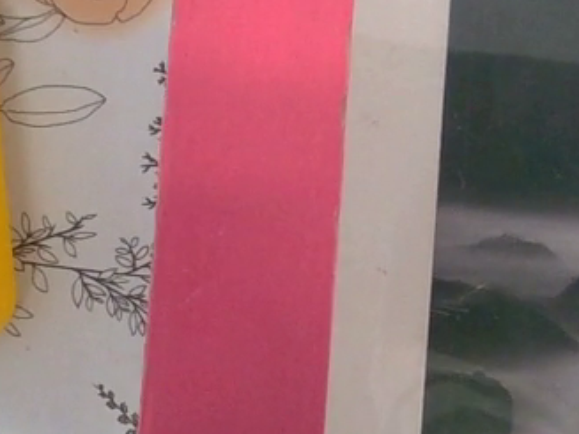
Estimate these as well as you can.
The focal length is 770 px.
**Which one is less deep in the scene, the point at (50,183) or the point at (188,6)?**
the point at (188,6)

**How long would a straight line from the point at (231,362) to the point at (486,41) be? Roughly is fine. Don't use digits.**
ninety-one millimetres

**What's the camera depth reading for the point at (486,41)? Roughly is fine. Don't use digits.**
one hundred fifty millimetres

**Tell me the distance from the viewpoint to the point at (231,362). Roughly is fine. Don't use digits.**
eighty-seven millimetres

